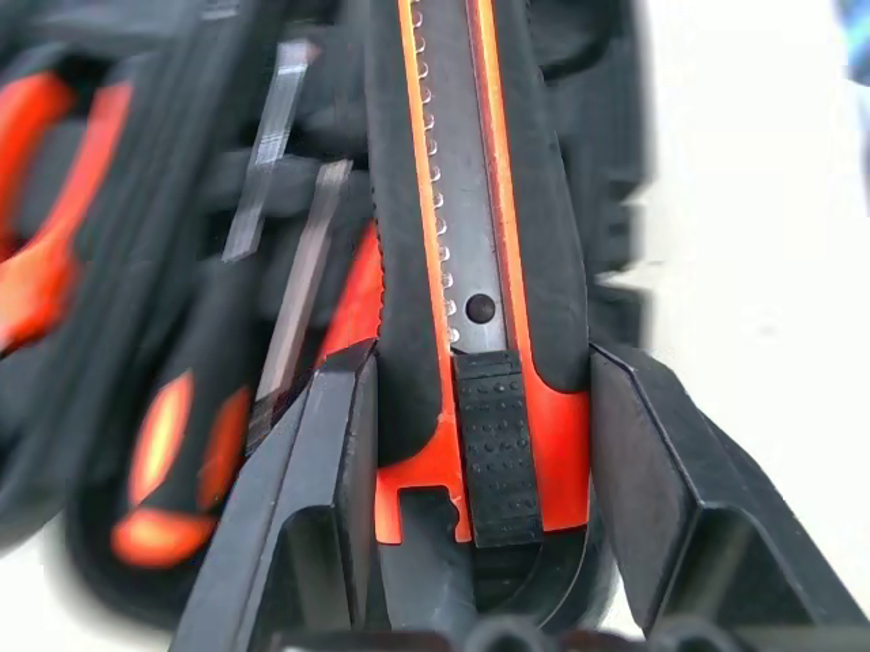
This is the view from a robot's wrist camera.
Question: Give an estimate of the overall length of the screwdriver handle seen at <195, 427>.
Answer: roughly 9 cm

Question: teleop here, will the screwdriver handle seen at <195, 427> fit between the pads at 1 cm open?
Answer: no

